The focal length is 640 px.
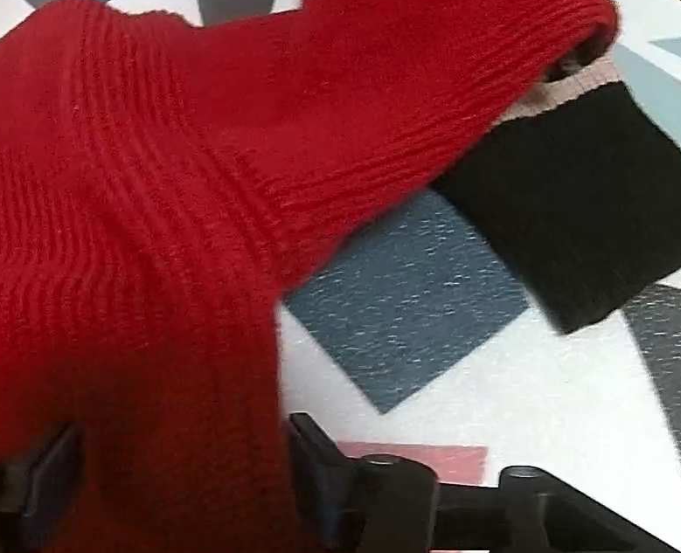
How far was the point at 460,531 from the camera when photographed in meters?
0.087

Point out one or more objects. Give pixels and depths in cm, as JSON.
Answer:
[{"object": "table", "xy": [648, 410], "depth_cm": 18.0}, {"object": "black cuff", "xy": [597, 207], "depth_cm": 21.7}]

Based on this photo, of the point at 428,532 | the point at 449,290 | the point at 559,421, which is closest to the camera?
the point at 428,532

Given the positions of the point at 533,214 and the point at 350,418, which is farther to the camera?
the point at 533,214

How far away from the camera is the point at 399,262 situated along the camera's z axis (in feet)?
0.719

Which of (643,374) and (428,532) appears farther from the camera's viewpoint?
(643,374)

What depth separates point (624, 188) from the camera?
0.219 metres

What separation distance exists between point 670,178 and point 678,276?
3.9 centimetres

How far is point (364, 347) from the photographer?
20.2cm

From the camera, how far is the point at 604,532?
0.259 feet

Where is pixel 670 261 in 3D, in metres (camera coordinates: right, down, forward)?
(0.113, -0.005, 0.202)

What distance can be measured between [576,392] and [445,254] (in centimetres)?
6.4

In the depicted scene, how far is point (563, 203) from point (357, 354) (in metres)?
0.090

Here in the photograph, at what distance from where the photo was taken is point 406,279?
0.706ft

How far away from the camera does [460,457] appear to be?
0.178 m

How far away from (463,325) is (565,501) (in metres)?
0.117

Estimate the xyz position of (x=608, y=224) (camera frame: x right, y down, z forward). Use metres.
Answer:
(0.093, -0.017, 0.213)

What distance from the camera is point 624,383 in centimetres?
18.5
